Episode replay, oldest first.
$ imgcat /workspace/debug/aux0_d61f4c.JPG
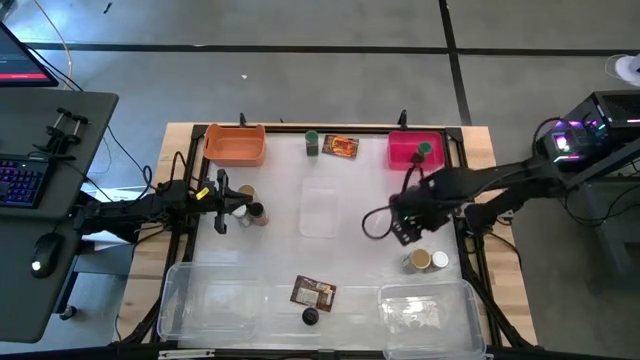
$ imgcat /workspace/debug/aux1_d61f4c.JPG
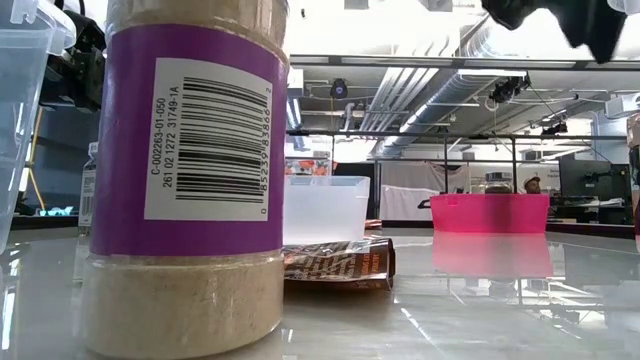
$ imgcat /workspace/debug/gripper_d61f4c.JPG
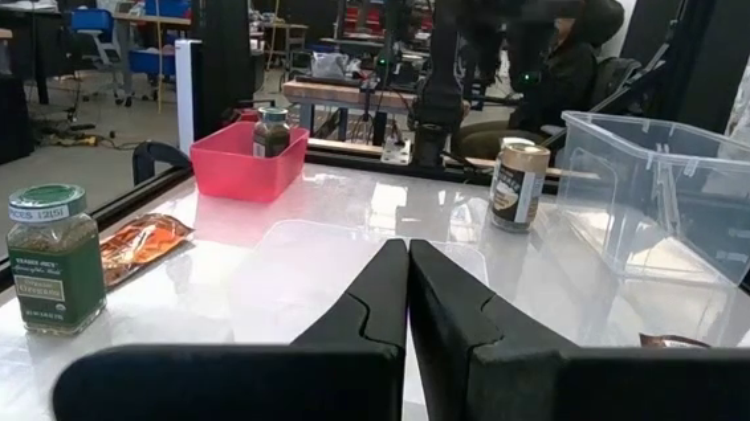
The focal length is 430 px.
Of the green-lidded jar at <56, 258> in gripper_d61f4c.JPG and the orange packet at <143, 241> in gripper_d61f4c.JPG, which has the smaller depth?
green-lidded jar

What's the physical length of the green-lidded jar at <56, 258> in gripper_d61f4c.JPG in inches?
4.5

